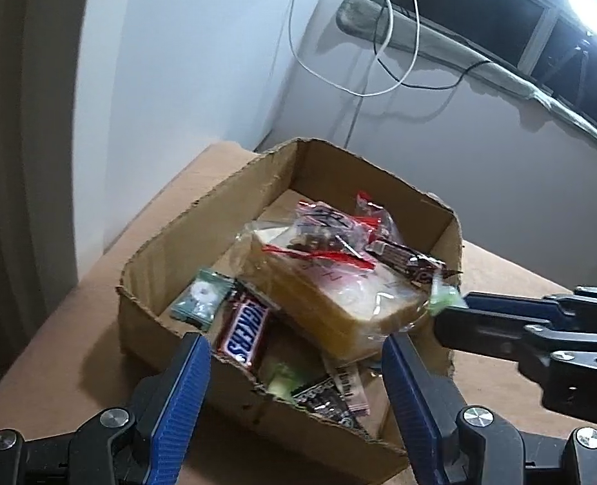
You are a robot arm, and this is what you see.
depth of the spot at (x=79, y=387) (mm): 179
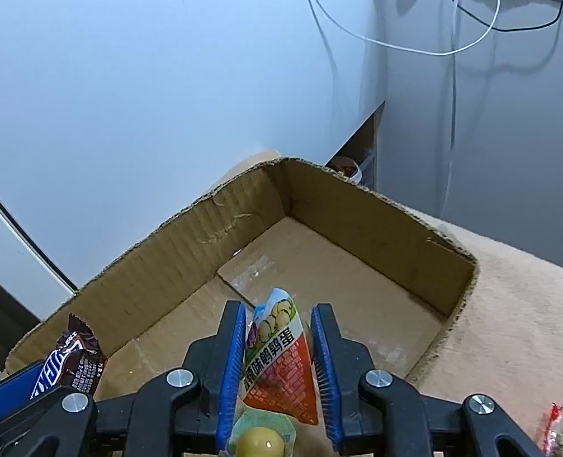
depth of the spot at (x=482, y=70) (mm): 470
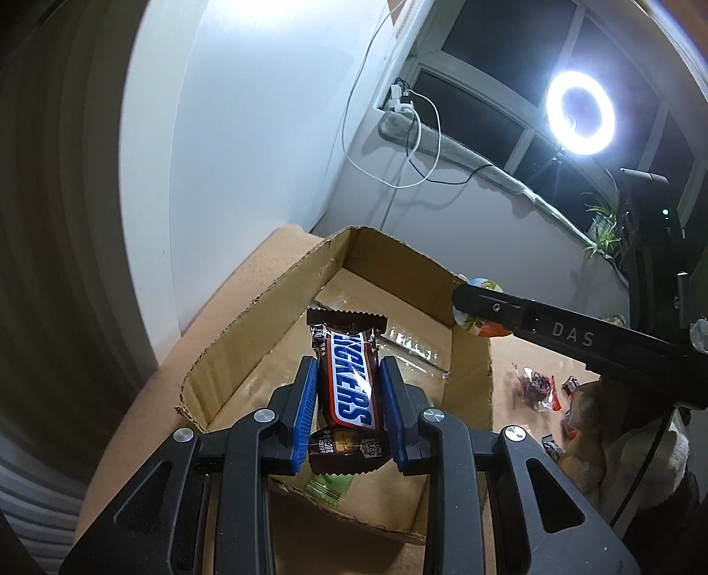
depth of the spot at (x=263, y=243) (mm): 325
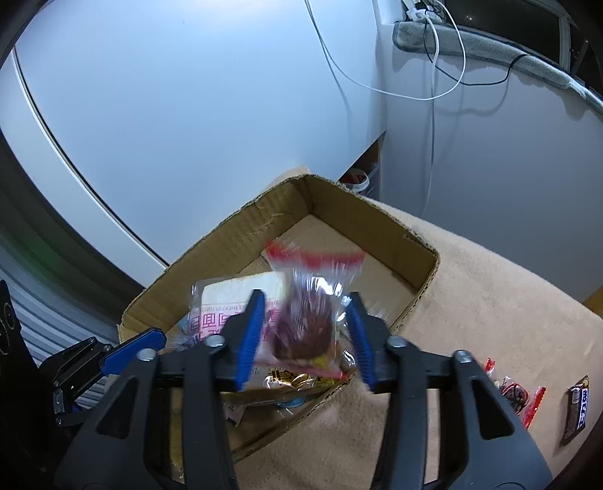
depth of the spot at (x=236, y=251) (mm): 235
